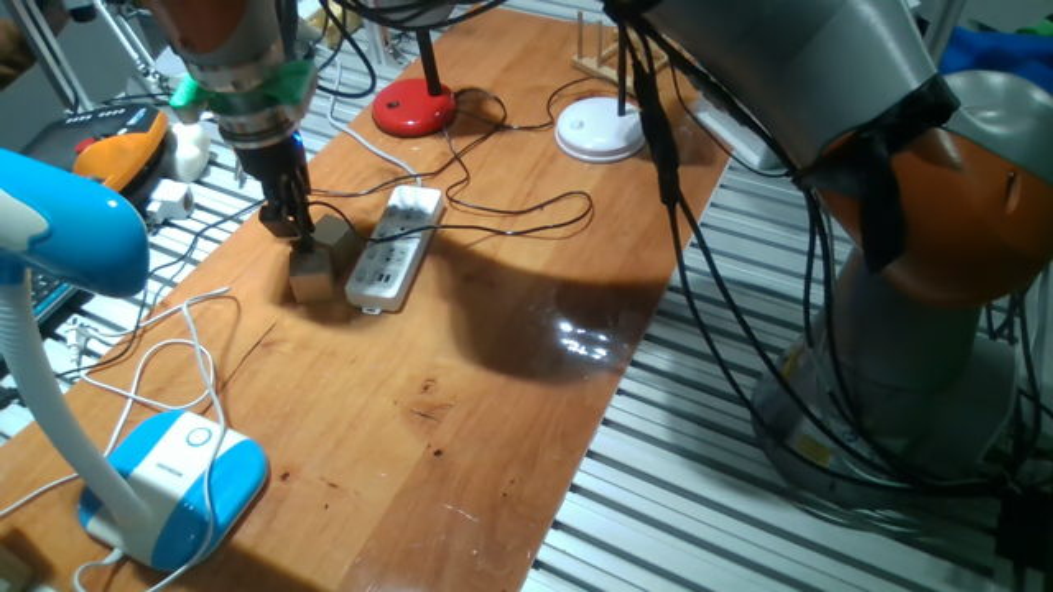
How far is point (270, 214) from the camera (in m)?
0.870
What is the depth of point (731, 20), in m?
0.512
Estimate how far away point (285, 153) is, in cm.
85.5
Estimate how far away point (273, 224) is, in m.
0.891
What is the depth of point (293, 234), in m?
0.915
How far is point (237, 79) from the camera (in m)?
0.762
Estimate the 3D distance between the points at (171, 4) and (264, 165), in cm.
20.5
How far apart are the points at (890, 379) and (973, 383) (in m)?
0.077
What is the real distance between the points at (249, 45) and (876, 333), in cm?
64.8
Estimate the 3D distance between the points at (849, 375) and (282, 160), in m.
0.635
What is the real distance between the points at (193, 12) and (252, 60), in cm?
7.3
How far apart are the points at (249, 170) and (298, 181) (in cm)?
7.5
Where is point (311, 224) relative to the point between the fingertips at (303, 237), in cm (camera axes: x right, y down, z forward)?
0.9, -1.8, 0.7
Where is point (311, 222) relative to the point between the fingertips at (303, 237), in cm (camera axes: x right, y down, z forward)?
0.9, -2.0, 0.5
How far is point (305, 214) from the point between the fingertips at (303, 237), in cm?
3.0
